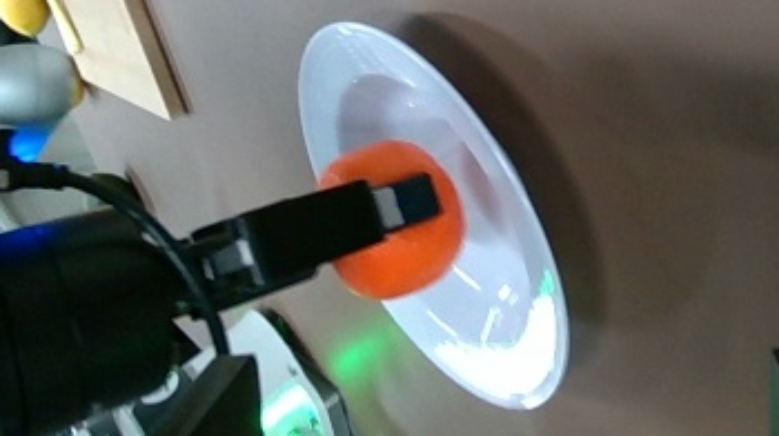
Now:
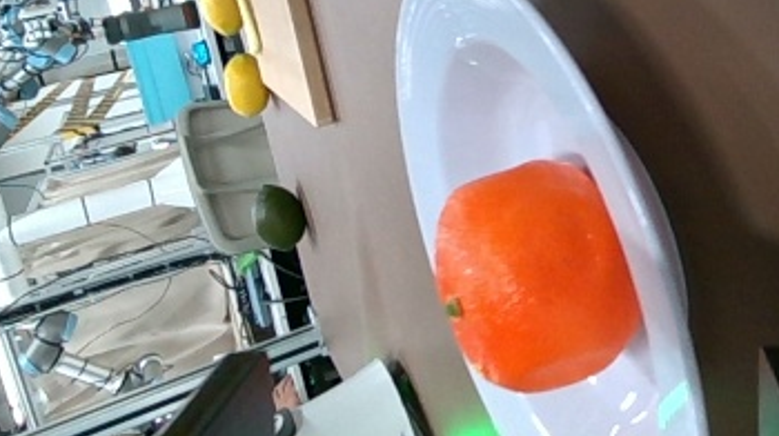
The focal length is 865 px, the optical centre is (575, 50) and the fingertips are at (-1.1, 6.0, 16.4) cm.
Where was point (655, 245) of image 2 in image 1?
[522, 194]
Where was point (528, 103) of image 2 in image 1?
[410, 109]
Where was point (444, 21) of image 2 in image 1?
[346, 62]
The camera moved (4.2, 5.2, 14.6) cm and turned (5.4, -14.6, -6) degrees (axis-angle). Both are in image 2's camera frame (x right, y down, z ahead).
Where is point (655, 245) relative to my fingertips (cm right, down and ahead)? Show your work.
In image 1: (522, 194)
Lens distortion: small
Without the rotation = (522, 194) rotated by (-5.4, 14.6, 6) degrees = (726, 288)
Disparity in x = 726 - 655 = 71 px
Pixels from centre = 726 - 575 = 151 px
Depth = (focal length * move right - pixels from centre * move ahead) / disparity = (865 * 4.2 - 151 * 14.6) / 71 = (3633 - 2204.6) / 71 = 1428.4 / 71 = 20.1 cm
Right of the camera = (x - centre x) * depth / focal length = (655 - 575) * 20.1 / 865 = 1.9 cm
Down from the camera = (y - centre y) * depth / focal length = (245 - 50) * 20.1 / 865 = 4.5 cm
Offset = (right, down, depth) - fingertips = (1.9, 4.5, 20.1) - (-1.1, 6.0, 16.4) = (3.0, -1.5, 3.7) cm
Between the fingers? no
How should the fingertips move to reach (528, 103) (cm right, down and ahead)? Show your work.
In image 1: (410, 109)
Lens distortion: small
Without the rotation = (410, 109) rotated by (-5.4, 14.6, 6) degrees = (622, 184)
Disparity in x = 622 - 528 = 94 px
Pixels from centre = 622 - 575 = 47 px
Depth = (focal length * move right - pixels from centre * move ahead) / disparity = (865 * 4.2 - 47 * 14.6) / 94 = (3633 - 686.2) / 94 = 2946.8 / 94 = 31.3 cm
Right of the camera = (x - centre x) * depth / focal length = (528 - 575) * 31.3 / 865 = -1.7 cm
Down from the camera = (y - centre y) * depth / focal length = (103 - 50) * 31.3 / 865 = 1.9 cm
Offset = (right, down, depth) - fingertips = (-1.7, 1.9, 31.3) - (-1.1, 6.0, 16.4) = (-0.6, -4.1, 14.9) cm
Between the fingers? no
